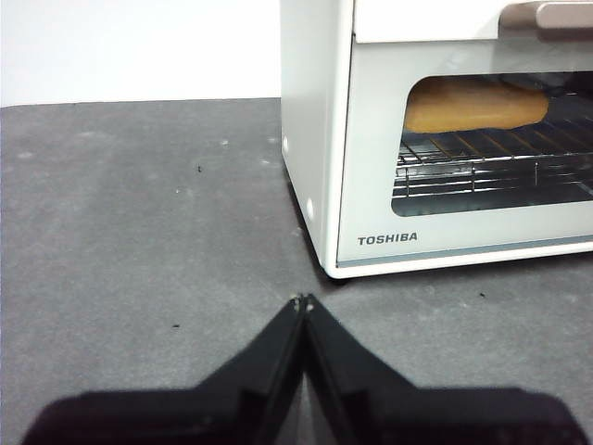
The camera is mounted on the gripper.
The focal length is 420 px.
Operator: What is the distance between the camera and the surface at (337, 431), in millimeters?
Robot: The camera is 76 mm from the surface at (337, 431).
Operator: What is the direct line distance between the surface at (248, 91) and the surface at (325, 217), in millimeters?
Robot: Close to 506 mm.
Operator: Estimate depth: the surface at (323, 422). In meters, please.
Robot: That's 0.092 m.
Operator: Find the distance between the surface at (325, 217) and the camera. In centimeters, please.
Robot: The surface at (325, 217) sits about 26.6 cm away.
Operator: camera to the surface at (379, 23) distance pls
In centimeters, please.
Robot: I'd estimate 20.0 cm.
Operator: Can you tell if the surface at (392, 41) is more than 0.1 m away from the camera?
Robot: Yes.
